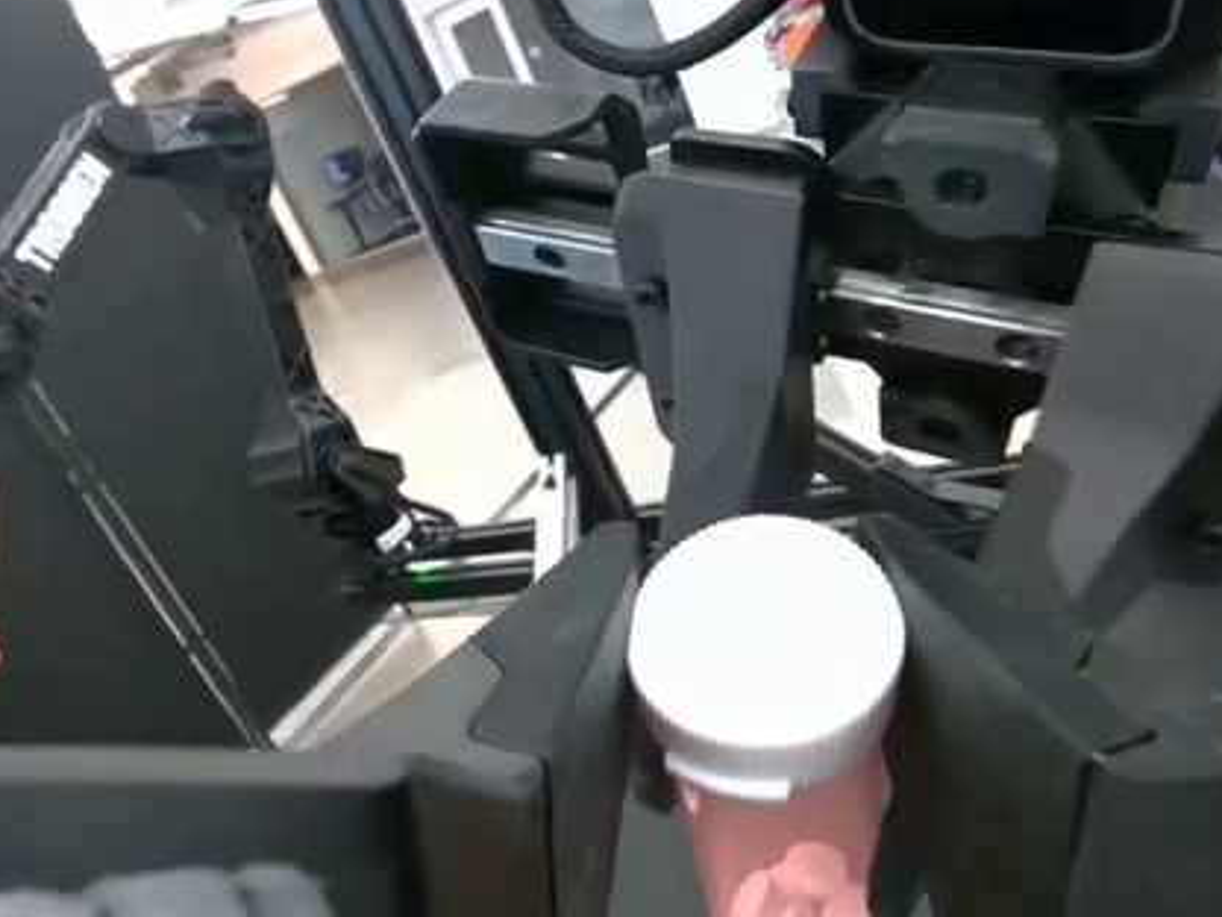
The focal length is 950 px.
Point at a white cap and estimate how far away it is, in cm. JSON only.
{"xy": [768, 642], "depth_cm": 9.0}
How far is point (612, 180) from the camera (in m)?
0.17
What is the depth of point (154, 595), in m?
2.02
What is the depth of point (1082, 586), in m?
0.11
